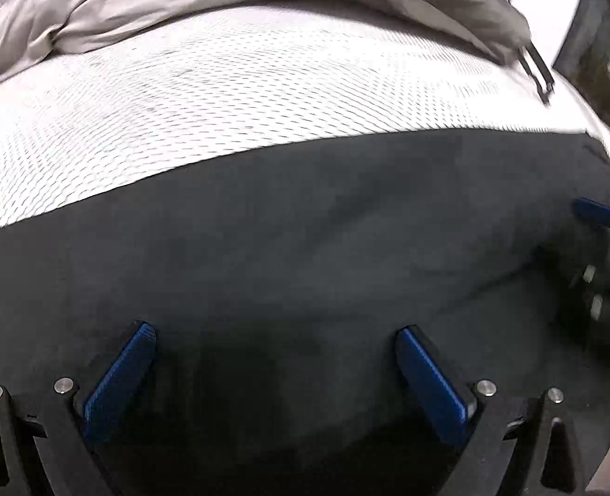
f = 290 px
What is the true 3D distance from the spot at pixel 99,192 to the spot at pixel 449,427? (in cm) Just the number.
21.1
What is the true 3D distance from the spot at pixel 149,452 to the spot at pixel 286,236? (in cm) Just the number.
12.6
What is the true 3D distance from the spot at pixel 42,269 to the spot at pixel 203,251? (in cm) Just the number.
10.6
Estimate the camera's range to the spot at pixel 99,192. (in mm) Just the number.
145
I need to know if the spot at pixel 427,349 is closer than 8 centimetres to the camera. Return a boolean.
false
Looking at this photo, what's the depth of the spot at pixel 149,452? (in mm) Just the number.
91
